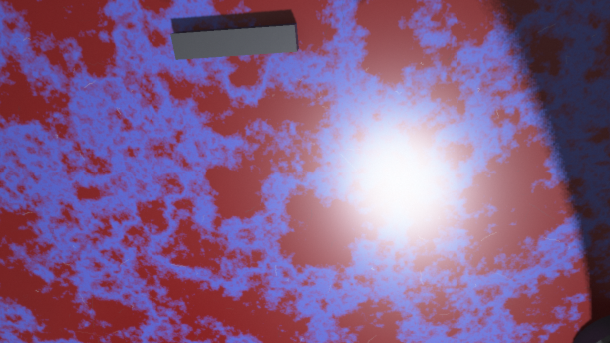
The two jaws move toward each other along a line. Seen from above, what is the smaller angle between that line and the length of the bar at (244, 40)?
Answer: around 3 deg
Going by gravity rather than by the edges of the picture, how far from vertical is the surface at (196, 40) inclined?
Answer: around 90 deg
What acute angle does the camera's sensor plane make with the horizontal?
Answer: around 26 deg
